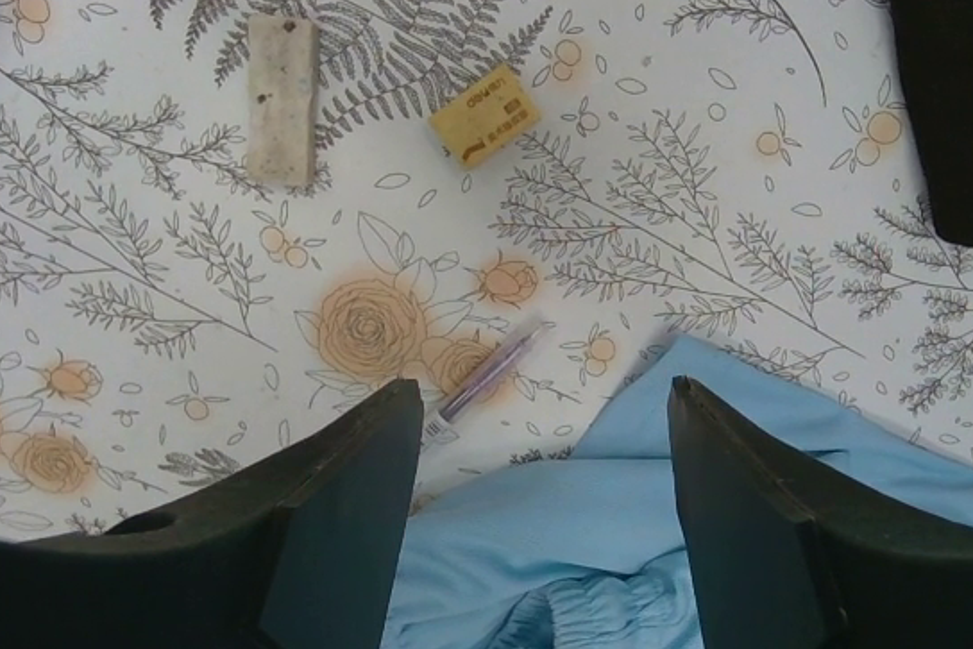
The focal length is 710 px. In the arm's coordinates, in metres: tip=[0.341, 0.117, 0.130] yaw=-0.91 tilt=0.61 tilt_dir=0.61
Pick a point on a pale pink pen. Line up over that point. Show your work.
Pale pink pen: pixel (516, 347)
Going straight down, the gripper lands at: (535, 272)
Offset right in the picture ≈ -0.008 m
Offset up in the picture ≈ -0.028 m
Picture right, in the arm's axes = (cos(yaw), sin(yaw)) = (cos(-0.91), sin(-0.91)) = (0.614, -0.790)
Picture up, in the arm's axes = (-sin(yaw), cos(yaw)) = (0.790, 0.614)
Move = offset right · picture right + offset up · picture up = -0.008 · (0.614, -0.790) + (-0.028) · (0.790, 0.614) = (-0.027, -0.011) m
New position = tip + move = (0.341, 0.117) + (-0.027, -0.011) = (0.314, 0.106) m
Distance to move = √((-0.027)² + (-0.011)²) = 0.029 m
Lined up to begin with (within 0.02 m)? 0.029 ≥ 0.02, so no
